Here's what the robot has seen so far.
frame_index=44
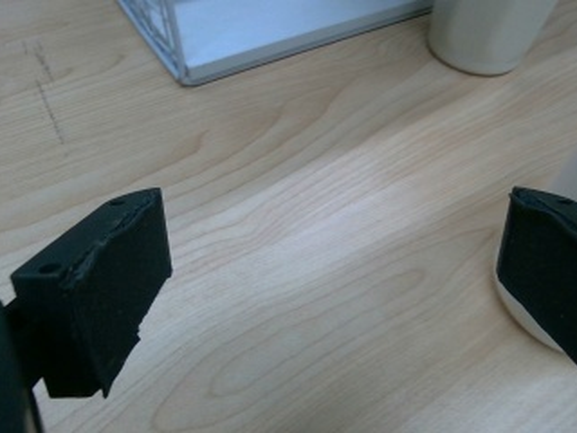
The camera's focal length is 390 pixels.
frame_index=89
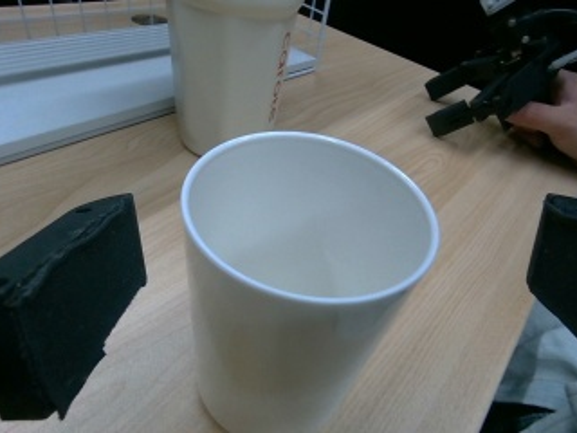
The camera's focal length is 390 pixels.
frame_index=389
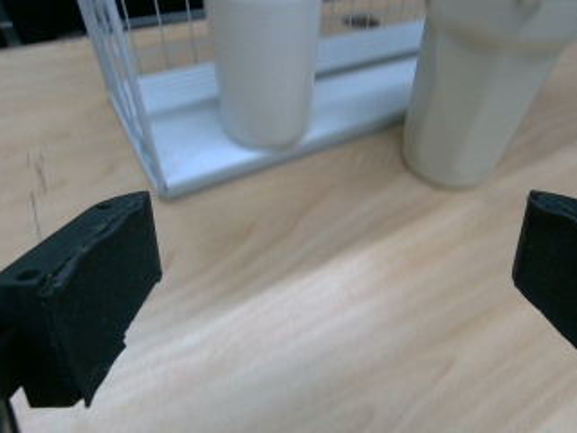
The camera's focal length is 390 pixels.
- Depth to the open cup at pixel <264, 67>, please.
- 233 millimetres
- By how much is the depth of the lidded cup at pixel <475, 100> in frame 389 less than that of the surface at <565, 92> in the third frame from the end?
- 46 millimetres
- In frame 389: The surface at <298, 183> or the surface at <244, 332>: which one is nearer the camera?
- the surface at <244, 332>
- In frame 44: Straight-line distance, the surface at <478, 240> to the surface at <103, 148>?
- 205 millimetres
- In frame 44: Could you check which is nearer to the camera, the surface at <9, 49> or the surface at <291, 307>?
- the surface at <291, 307>
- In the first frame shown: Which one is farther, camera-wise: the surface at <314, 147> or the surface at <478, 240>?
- the surface at <314, 147>
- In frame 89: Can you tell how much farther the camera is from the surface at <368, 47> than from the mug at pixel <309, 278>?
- 400 millimetres
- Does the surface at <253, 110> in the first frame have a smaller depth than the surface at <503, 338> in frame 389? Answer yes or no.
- no
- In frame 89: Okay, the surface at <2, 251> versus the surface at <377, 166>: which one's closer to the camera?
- the surface at <377, 166>
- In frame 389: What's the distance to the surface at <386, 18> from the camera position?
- 522 millimetres
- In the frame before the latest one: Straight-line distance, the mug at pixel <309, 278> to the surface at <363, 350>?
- 58 millimetres
